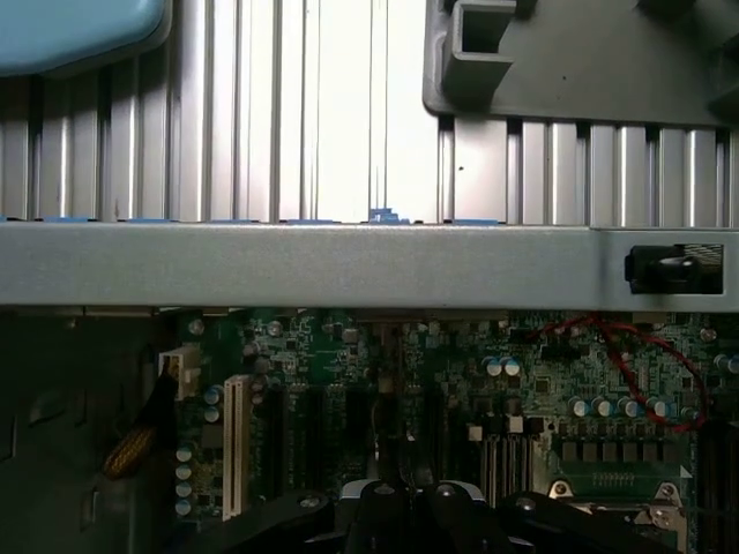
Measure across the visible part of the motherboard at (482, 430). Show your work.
Physical span ≈ 27.4 cm
Opposite edges: (178, 426), (696, 433)
Span in the image = √((696 - 178)² + (433 - 426)²) = 518 px
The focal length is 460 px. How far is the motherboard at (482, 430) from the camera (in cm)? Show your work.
Depth = focal length · physical span / span in the image = 460 · 27.4 / 518 = 24.3 cm
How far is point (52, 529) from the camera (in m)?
0.16
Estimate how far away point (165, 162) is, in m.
0.26
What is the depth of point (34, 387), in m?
0.15
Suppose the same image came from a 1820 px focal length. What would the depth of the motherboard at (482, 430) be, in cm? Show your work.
Depth = focal length · physical span / span in the image = 1820 · 27.4 / 518 = 96.3 cm
